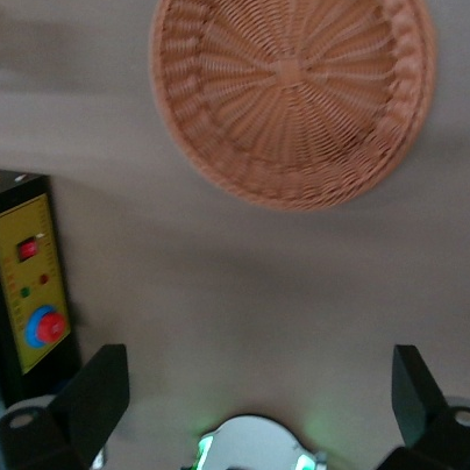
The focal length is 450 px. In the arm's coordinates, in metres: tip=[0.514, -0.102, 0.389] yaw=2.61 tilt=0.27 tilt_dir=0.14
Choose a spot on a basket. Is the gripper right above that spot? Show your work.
Basket: at (292, 59)
Where the gripper would land: (353, 147)
Gap right in the image ≈ -0.070 m
Gap up in the image ≈ 0.095 m
Image right, in the arm's axes = (cos(yaw), sin(yaw)) = (cos(2.61), sin(2.61)) = (-0.862, 0.507)
Image up, in the arm's axes = (-sin(yaw), cos(yaw)) = (-0.507, -0.862)
Move = gap right × image right + gap up × image up = -0.070 × (-0.862, 0.507) + 0.095 × (-0.507, -0.862) = (0.012, -0.117) m
New position = tip + move = (0.514, -0.102) + (0.012, -0.117) = (0.526, -0.219) m
Distance to move = √(0.012² + (-0.117)²) = 0.118 m
Lined up (within 0.02 m)? 0.118 ≥ 0.02, so no
